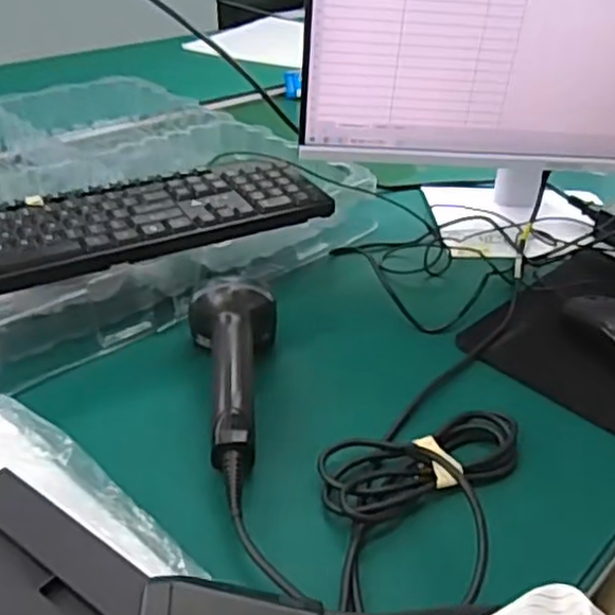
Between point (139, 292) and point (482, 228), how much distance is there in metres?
0.371

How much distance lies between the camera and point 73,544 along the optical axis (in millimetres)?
388

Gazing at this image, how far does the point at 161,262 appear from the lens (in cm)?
64.3

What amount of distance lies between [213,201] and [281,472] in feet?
0.853

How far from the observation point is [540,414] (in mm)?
543

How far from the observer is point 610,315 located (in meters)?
0.606

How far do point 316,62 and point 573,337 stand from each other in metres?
0.330

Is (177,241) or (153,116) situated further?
(153,116)

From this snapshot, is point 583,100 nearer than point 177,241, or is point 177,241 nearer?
point 177,241

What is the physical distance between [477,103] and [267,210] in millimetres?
224

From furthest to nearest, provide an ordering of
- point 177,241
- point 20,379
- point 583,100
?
point 583,100, point 177,241, point 20,379

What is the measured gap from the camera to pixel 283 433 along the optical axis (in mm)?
519

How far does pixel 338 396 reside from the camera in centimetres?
55.9

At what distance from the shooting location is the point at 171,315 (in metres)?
0.609

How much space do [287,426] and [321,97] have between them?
12.00 inches

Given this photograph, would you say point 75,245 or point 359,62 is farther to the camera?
point 359,62

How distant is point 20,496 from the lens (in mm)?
415

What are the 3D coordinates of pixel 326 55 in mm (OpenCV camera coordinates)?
(17, -223, 619)

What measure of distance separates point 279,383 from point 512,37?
0.368 m

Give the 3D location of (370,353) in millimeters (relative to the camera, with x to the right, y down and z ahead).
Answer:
(54, 38, 594)

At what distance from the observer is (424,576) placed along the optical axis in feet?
1.382

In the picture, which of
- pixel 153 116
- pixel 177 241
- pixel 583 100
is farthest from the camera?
pixel 153 116

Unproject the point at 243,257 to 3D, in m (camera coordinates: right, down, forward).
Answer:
(-0.061, -0.049, 0.682)
